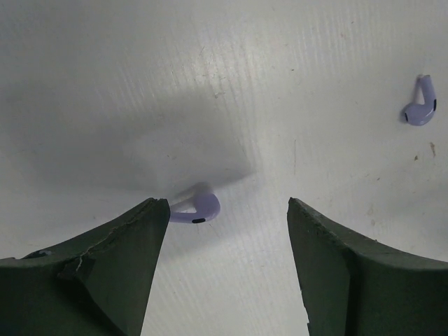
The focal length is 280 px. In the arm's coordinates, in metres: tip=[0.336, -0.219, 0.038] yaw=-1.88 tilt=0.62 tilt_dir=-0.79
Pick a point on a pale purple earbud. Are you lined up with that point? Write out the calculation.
Pale purple earbud: at (417, 113)
Spot straight below the gripper: (214, 189)
Offset right in the image ≈ 0.141 m
Offset up in the image ≈ 0.042 m
Image right, in the arm's axes = (cos(yaw), sin(yaw)) = (cos(-1.88), sin(-1.88)) = (-0.304, -0.953)
Image up, in the arm's axes = (-sin(yaw), cos(yaw)) = (0.953, -0.304)
Move = offset right * image right + offset up * image up = 0.141 * (-0.304, -0.953) + 0.042 * (0.953, -0.304) = (-0.003, -0.147) m
Goal = tip + move = (0.336, -0.219) + (-0.003, -0.147) = (0.333, -0.366) m
Length of the move = sqrt((-0.003)^2 + (-0.147)^2) = 0.147 m
Lined up (within 0.02 m)? 0.147 >= 0.02, so no
